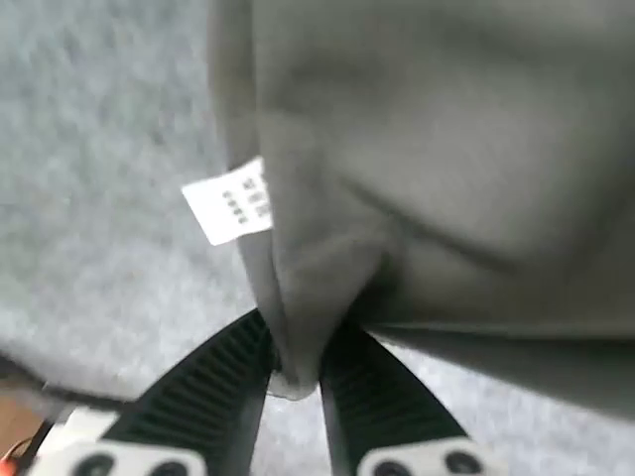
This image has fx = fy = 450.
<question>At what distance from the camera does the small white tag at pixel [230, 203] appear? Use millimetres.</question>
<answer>105 millimetres</answer>
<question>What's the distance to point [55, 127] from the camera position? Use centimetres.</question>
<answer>9.8 centimetres</answer>
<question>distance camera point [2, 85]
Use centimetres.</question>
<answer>9.3 centimetres</answer>
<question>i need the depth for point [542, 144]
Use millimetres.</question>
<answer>80 millimetres</answer>
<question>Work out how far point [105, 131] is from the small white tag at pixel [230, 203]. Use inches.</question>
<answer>1.2 inches</answer>
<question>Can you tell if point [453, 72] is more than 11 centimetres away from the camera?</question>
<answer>no</answer>
